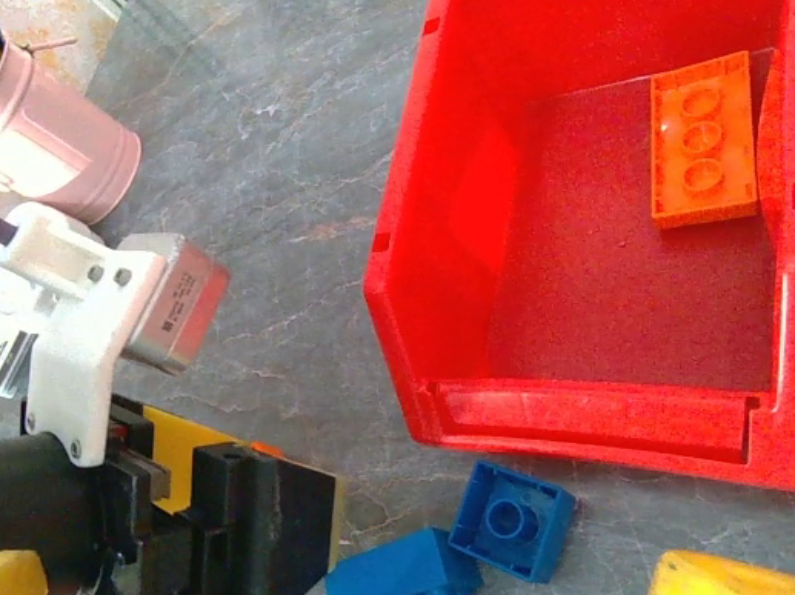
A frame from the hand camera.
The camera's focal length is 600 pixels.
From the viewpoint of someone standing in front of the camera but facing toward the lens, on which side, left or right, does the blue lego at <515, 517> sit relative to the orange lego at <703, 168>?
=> right
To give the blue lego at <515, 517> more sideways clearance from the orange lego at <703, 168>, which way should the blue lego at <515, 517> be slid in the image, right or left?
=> left
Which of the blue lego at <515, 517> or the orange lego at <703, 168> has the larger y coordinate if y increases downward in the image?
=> the blue lego
